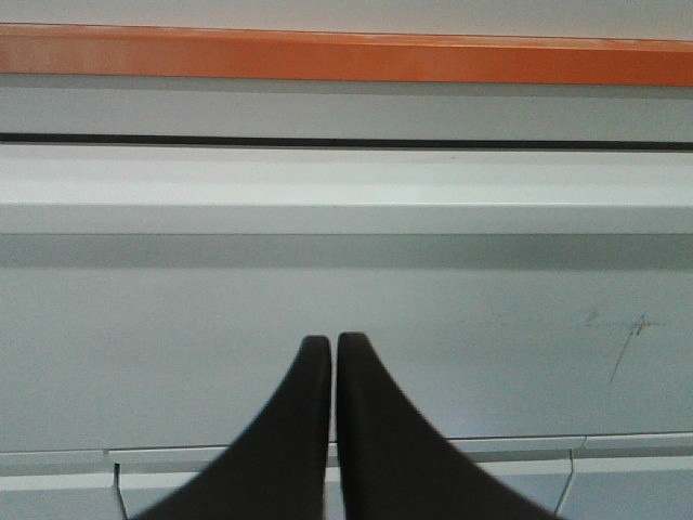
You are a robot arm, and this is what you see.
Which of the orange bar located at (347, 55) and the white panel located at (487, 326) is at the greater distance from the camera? The white panel
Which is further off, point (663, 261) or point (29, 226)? Point (663, 261)
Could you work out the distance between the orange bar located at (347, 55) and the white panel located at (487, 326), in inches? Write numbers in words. Eight inches
